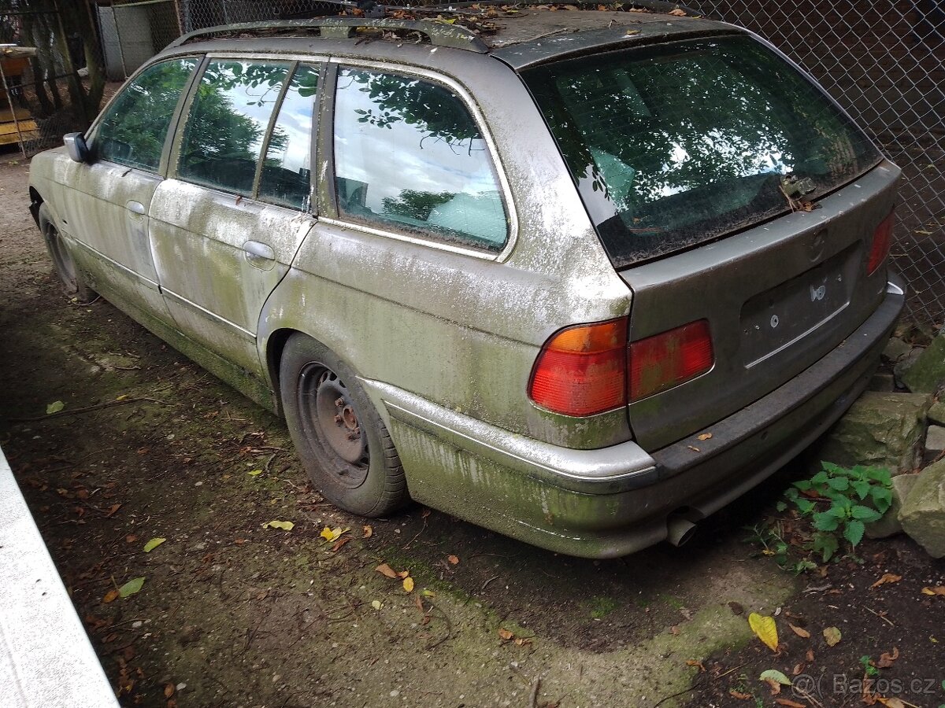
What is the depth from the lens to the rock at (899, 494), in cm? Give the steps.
Opposite edges: (899, 474), (882, 538)
Actual size across the view ≈ 23.1 cm
Size in pixels = sqrt((899 - 882)^2 + (538 - 474)^2) = 66 px
Focal length ≈ 810 px
Depth = focal length * actual size / size in pixels = 810 * 23.1 / 66 = 283.5 cm
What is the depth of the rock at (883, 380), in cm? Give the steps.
Opposite edges: (868, 385), (895, 385)
Actual size across the view ≈ 12.3 cm
Size in pixels = 895 - 868 = 27 px
Depth = focal length * actual size / size in pixels = 810 * 12.3 / 27 = 369.0 cm
